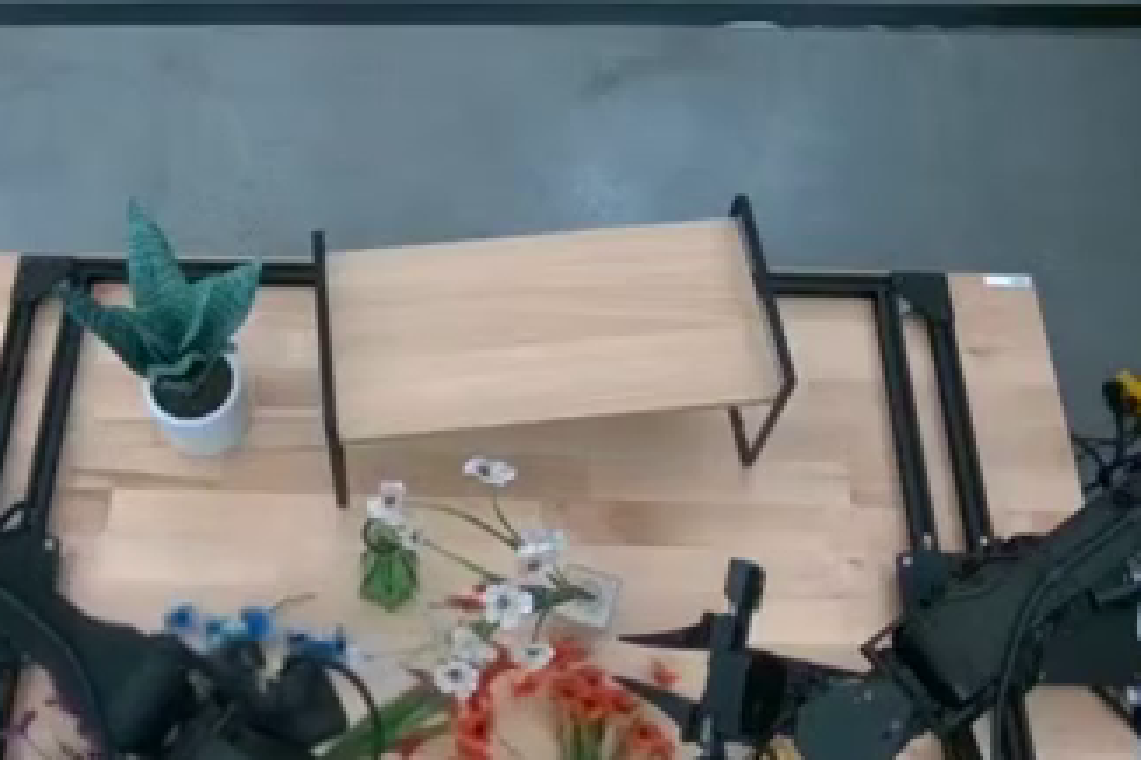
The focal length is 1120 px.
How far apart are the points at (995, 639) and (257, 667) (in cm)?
52.4
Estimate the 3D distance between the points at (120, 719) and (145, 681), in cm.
2.6
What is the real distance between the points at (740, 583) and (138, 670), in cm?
42.3
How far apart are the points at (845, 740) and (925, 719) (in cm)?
7.2
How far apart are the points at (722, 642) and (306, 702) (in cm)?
30.7
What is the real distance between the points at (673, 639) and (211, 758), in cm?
35.1
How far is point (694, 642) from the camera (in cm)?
82.5
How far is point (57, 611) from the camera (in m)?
0.674
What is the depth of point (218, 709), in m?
0.710
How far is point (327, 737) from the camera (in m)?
0.806
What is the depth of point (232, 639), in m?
0.869
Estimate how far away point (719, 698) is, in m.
0.756
